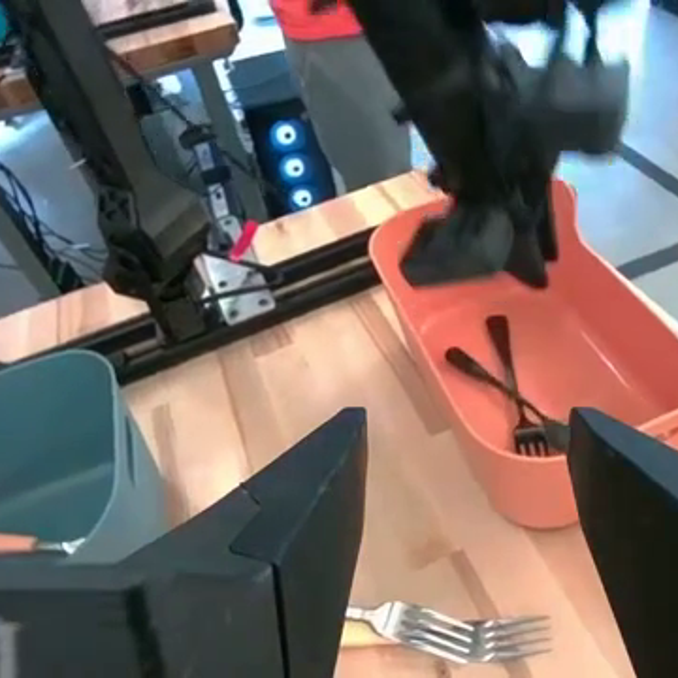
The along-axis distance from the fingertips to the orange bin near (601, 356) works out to 393 millimeters.
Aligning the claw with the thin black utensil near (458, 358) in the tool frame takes 19 millimeters to the right and 156 millimeters down.
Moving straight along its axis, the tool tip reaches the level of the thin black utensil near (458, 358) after 408 millimeters.
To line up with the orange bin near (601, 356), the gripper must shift right.
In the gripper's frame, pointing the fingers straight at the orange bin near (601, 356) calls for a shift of 142 millimeters to the right and 148 millimeters down.
